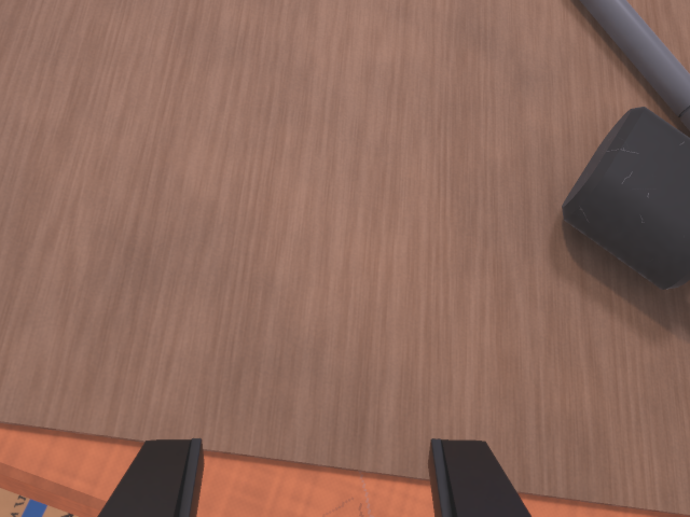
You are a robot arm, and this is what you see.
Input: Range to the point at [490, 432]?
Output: 0.210 meters
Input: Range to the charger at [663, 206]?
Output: 0.227 meters
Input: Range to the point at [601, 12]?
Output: 0.278 meters
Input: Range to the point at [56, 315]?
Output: 0.196 meters
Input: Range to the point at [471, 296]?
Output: 0.226 meters
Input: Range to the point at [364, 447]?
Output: 0.201 meters
